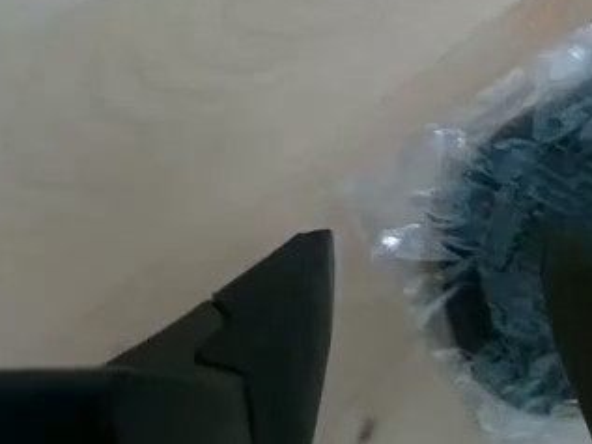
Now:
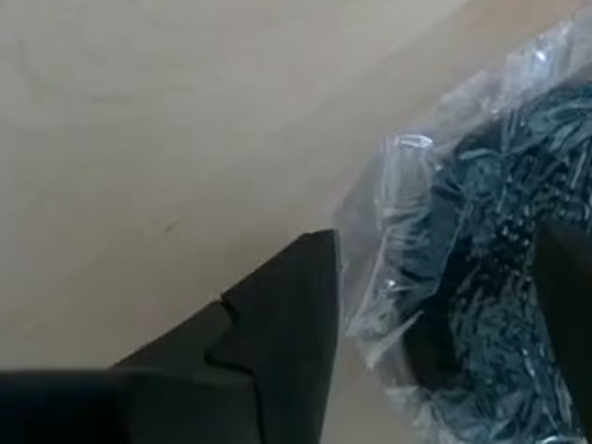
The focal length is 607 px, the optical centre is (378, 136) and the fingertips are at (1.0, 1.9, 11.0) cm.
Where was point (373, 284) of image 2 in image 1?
[418, 255]
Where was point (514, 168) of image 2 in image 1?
[545, 156]
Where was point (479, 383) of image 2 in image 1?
[514, 347]
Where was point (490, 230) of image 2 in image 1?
[523, 211]
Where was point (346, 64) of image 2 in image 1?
[394, 66]
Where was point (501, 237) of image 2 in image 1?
[533, 218]
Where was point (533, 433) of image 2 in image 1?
[562, 393]
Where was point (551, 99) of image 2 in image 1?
[582, 93]
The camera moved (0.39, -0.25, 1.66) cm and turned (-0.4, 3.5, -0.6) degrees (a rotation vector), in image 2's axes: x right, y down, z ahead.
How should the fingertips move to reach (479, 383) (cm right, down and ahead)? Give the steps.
Same point in image 1: (514, 347)
Lens distortion: small
With the camera's turn undone = (514, 347) rotated by (0.4, -3.5, 0.6) degrees = (473, 341)
Disparity in y = 341 - 383 = -42 px
Pixels from centre = 341 - 136 = 205 px
Depth = (focal length * move down - pixels from centre * move ahead) / disparity = (607 * (-0.25) - 205 * 1.66) / (-42) = (-151.75 - 340.3) / (-42) = -492.05 / (-42) = 11.7 cm
Right of the camera = (x - centre x) * depth / focal length = (479 - 378) * 11.7 / 607 = 1.9 cm
Down from the camera = (y - centre y) * depth / focal length = (383 - 136) * 11.7 / 607 = 4.8 cm
Offset = (right, down, depth) - fingertips = (1.9, 4.8, 11.7) - (1.0, 1.9, 11.0) = (0.9, 2.9, 0.7) cm
Would the fingertips close on that exact spot? no
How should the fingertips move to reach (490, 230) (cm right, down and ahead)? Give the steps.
Same point in image 1: (523, 211)
Lens distortion: small
With the camera's turn undone = (523, 211) rotated by (0.4, -3.5, 0.6) degrees = (483, 207)
Disparity in y = 207 - 230 = -23 px
Pixels from centre = 207 - 136 = 71 px
Depth = (focal length * move down - pixels from centre * move ahead) / disparity = (607 * (-0.25) - 71 * 1.66) / (-23) = (-151.75 - 117.86) / (-23) = -269.61 / (-23) = 11.7 cm
Right of the camera = (x - centre x) * depth / focal length = (490 - 378) * 11.7 / 607 = 2.2 cm
Down from the camera = (y - centre y) * depth / focal length = (230 - 136) * 11.7 / 607 = 1.8 cm
Offset = (right, down, depth) - fingertips = (2.2, 1.8, 11.7) - (1.0, 1.9, 11.0) = (1.2, -0.1, 0.7) cm
Would the fingertips close on that exact spot? maybe
